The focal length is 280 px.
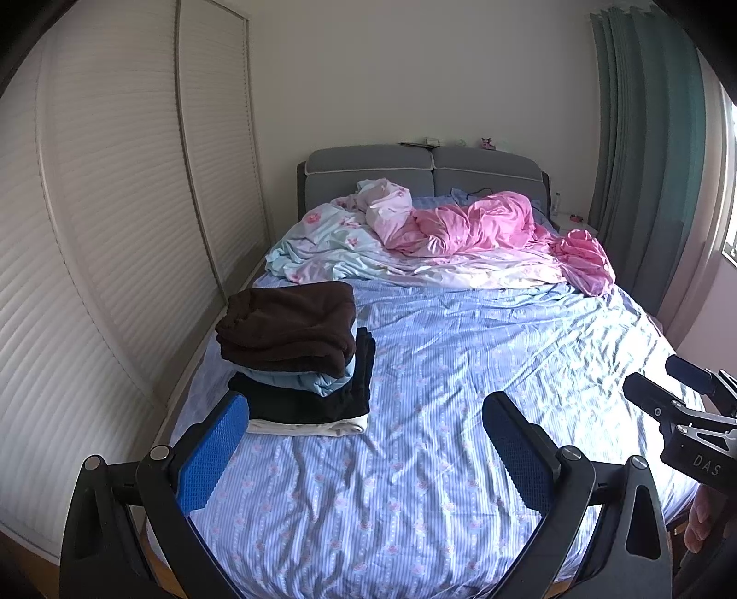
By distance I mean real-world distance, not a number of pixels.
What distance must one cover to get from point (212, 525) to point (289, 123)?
2399 mm

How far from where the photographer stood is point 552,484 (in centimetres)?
6.1

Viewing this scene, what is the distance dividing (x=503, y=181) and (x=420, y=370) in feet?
5.618

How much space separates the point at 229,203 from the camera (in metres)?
1.688

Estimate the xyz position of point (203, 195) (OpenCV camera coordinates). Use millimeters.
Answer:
(-948, -696, 1369)

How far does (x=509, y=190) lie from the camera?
1.702 metres

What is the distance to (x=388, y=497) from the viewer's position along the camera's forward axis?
45.3 centimetres

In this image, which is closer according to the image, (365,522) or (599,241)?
(365,522)

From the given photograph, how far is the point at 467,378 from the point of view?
65.7cm

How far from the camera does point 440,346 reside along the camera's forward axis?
0.735m

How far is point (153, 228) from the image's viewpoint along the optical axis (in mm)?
1016

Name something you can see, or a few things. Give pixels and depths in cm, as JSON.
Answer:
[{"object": "striped blue sheet", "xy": [460, 392], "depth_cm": 62.4}, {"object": "grey headboard", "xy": [424, 170], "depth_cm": 175.5}, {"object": "light blue garment", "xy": [300, 379], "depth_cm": 53.3}]

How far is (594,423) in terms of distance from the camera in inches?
19.51

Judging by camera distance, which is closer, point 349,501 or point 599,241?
point 349,501

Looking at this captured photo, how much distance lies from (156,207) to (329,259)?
907mm

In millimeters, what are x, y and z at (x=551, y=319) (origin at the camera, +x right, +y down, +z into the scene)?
(609, 18, 786)

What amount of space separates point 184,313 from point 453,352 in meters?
1.352

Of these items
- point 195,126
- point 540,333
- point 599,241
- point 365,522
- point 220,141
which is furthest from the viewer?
point 599,241
